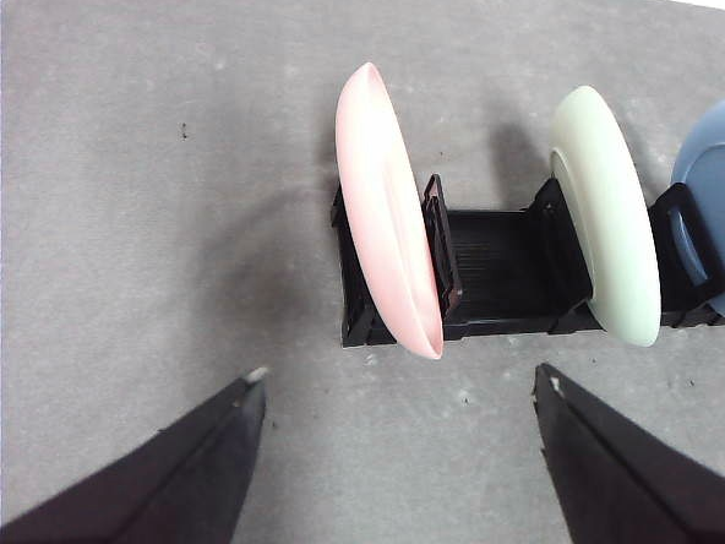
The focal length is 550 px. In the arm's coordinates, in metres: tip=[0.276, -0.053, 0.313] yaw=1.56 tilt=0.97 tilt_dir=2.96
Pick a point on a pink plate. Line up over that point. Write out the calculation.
Pink plate: pixel (376, 177)
Going straight down, the gripper lands at: (297, 542)
Error right in the image ≈ 0.009 m
Error up in the image ≈ 0.148 m
Image right, in the arm's axes = (cos(yaw), sin(yaw)) = (cos(1.56), sin(1.56)) = (0.011, 1.000)
Image up, in the arm's axes = (-sin(yaw), cos(yaw)) = (-1.000, 0.011)
Move = error right * image right + error up * image up = 0.009 * (0.011, 1.000) + 0.148 * (-1.000, 0.011) = (-0.148, 0.011) m
Target = tip + move = (0.276, -0.053) + (-0.148, 0.011) = (0.128, -0.042) m
Length of the move = sqrt((-0.148)^2 + 0.011^2) = 0.148 m
Lined up before the move (within 0.02 m)? 0.148 >= 0.02, so no
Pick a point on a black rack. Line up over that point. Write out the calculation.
Black rack: pixel (510, 268)
Going straight down, the gripper lands at: (297, 542)
Error right in the image ≈ 0.163 m
Error up in the image ≈ 0.217 m
Image right, in the arm's axes = (cos(yaw), sin(yaw)) = (cos(1.56), sin(1.56)) = (0.011, 1.000)
Image up, in the arm's axes = (-sin(yaw), cos(yaw)) = (-1.000, 0.011)
Move = error right * image right + error up * image up = 0.163 * (0.011, 1.000) + 0.217 * (-1.000, 0.011) = (-0.215, 0.165) m
Target = tip + move = (0.276, -0.053) + (-0.215, 0.165) = (0.061, 0.112) m
Length of the move = sqrt((-0.215)^2 + 0.165^2) = 0.271 m
Lined up before the move (within 0.02 m)? 0.271 >= 0.02, so no
